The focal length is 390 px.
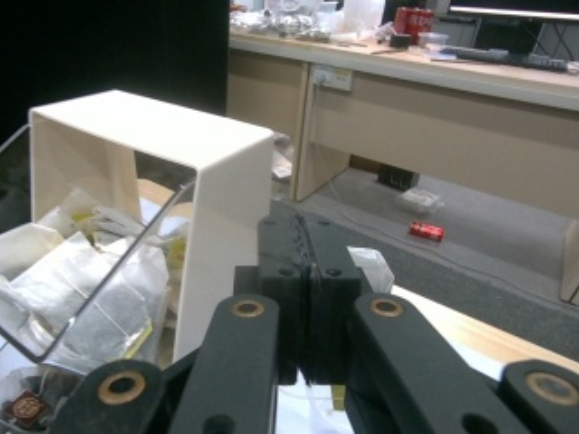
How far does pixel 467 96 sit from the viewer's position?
1.374 m

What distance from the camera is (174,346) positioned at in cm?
20.7

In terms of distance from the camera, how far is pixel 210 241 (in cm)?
20.0

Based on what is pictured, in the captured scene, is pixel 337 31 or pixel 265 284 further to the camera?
pixel 337 31

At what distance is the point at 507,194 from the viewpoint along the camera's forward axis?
4.789 ft

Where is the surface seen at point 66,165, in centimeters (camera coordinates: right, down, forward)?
(-15.1, -3.5, 25.3)

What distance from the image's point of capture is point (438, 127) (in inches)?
57.64

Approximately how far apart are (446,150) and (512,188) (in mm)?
259

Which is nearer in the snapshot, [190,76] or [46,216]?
[46,216]

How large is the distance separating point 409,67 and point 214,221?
139.5 centimetres

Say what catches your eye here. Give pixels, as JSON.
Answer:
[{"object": "tea bag", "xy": [370, 264]}]

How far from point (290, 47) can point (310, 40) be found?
0.355ft

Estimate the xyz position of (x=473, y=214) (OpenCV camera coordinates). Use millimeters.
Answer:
(885, -13, 1985)

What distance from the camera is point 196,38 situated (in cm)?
131.8

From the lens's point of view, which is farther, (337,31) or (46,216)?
(337,31)

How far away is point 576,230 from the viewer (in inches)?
67.62

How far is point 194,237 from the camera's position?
185 millimetres

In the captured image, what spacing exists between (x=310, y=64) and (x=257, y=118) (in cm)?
38.8
